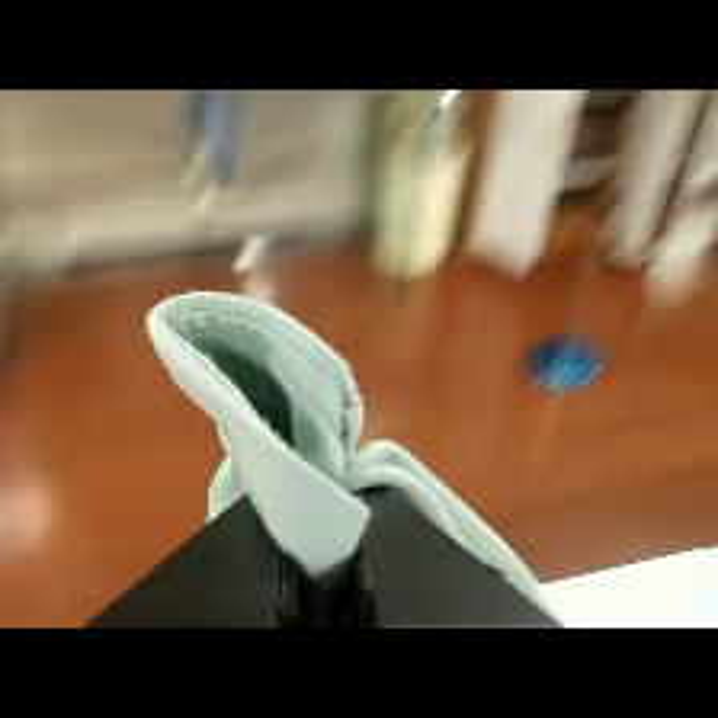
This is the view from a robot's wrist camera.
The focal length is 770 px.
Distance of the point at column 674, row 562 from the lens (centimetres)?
Roughly 92.7 cm.
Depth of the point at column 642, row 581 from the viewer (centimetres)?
Close to 90.3 cm.
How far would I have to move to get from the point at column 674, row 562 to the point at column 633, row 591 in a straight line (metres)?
I'd say 0.077 m.
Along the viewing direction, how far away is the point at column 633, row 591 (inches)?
The camera is 35.1 in from the point at column 633, row 591.
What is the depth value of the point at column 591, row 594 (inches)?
Around 34.9 in.
